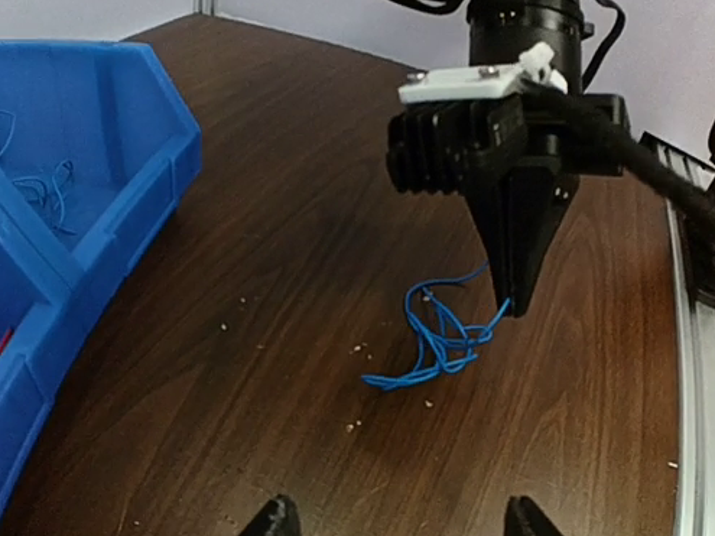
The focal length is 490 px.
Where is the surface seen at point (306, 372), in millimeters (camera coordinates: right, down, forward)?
(-27, 54, 250)

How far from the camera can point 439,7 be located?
0.706 ft

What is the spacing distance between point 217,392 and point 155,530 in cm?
7.7

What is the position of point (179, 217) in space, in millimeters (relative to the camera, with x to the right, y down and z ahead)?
(-124, -35, 323)

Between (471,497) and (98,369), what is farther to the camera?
(98,369)

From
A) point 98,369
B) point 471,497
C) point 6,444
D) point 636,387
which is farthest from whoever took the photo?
point 636,387

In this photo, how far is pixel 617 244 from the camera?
1.209ft

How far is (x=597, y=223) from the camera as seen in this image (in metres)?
0.387

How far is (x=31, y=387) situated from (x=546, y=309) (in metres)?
0.297

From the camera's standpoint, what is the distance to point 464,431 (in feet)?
0.770

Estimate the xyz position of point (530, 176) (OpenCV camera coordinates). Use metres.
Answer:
(0.071, -0.038, 0.190)

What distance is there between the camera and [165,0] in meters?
0.634

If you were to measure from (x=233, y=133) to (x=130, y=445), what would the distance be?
0.287m

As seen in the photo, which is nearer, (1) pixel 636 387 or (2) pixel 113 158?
(1) pixel 636 387

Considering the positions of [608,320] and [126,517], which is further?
[608,320]

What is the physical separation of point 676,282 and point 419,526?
29.9cm

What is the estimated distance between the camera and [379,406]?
0.787ft

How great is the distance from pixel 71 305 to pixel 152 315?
65 mm

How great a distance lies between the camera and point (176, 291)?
0.908 ft

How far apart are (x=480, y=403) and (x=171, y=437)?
0.522 ft

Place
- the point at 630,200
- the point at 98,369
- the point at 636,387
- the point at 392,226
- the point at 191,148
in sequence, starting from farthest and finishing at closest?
the point at 630,200, the point at 392,226, the point at 191,148, the point at 636,387, the point at 98,369

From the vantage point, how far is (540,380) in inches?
10.32

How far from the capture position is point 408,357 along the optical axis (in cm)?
26.4
